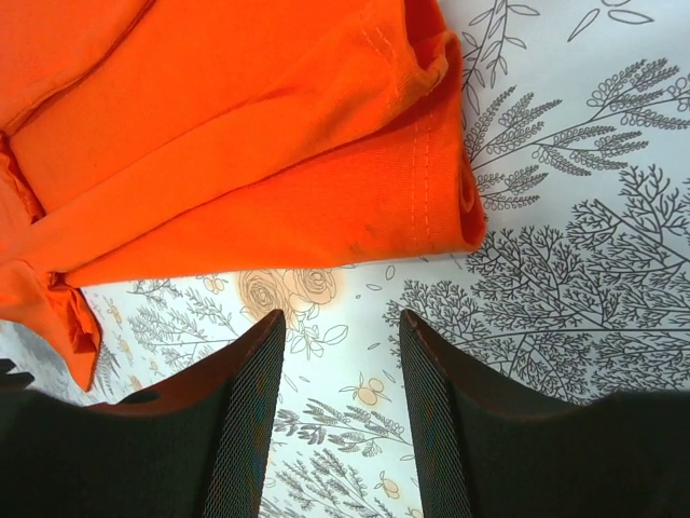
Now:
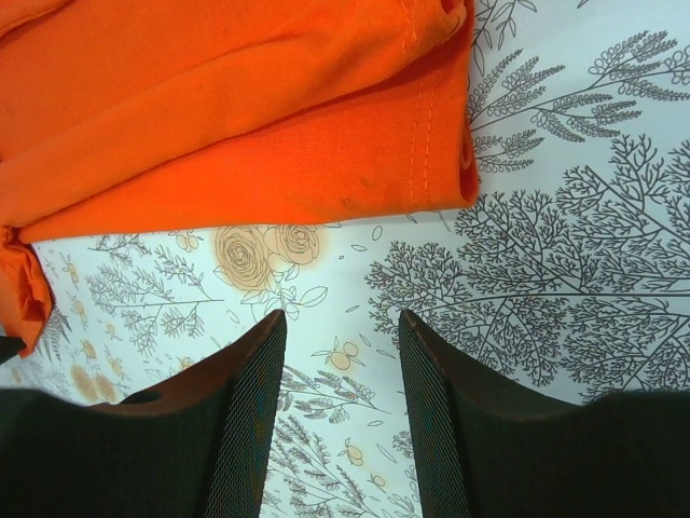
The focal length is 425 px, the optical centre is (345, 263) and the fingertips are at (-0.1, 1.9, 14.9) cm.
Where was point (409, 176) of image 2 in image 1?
[412, 219]
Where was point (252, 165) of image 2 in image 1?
[264, 212]
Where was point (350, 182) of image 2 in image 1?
[356, 227]
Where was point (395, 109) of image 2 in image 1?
[392, 155]
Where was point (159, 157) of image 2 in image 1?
[177, 207]
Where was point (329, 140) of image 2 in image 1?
[333, 187]
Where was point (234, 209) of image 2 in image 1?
[251, 254]
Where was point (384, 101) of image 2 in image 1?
[382, 148]
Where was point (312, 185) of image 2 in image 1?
[320, 230]
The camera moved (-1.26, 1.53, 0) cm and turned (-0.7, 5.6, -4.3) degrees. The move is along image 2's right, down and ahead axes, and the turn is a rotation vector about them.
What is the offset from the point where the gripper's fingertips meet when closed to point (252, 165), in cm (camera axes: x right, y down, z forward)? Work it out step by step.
Match in image 1: (264, 212)
Lens distortion: small
With the camera's turn undone = (264, 212) rotated by (0.7, -5.6, 4.3) degrees = (224, 198)
Disparity in y = 198 - 165 = 33 px
Pixels from centre = 198 - 263 = -65 px
Depth = (focal length · move down - pixels from centre · move ahead) / disparity = (425 · 1.53 - (-65) · 0) / 33 = (650.25 - 0) / 33 = 650.25 / 33 = 19.7 cm
Right of the camera = (x - centre x) · depth / focal length = (252 - 345) · 19.7 / 425 = -4.3 cm
Down from the camera = (y - centre y) · depth / focal length = (165 - 263) · 19.7 / 425 = -4.5 cm
Offset = (right, down, depth) - fingertips = (-4.3, -4.5, 19.7) - (-0.1, 1.9, 14.9) = (-4.2, -6.4, 4.8) cm
Between the fingers? no
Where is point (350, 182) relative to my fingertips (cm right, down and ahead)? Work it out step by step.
Match in image 1: (356, 227)
Lens distortion: small
With the camera's turn undone = (356, 227) rotated by (0.7, -5.6, 4.3) degrees = (317, 221)
Disparity in y = 221 - 182 = 39 px
Pixels from centre = 221 - 263 = -42 px
Depth = (focal length · move down - pixels from centre · move ahead) / disparity = (425 · 1.53 - (-42) · 0) / 39 = (650.25 - 0) / 39 = 650.25 / 39 = 16.7 cm
Right of the camera = (x - centre x) · depth / focal length = (350 - 345) · 16.7 / 425 = 0.2 cm
Down from the camera = (y - centre y) · depth / focal length = (182 - 263) · 16.7 / 425 = -3.2 cm
Offset = (right, down, depth) - fingertips = (0.2, -3.2, 16.7) - (-0.1, 1.9, 14.9) = (0.3, -5.1, 1.8) cm
Between the fingers? no
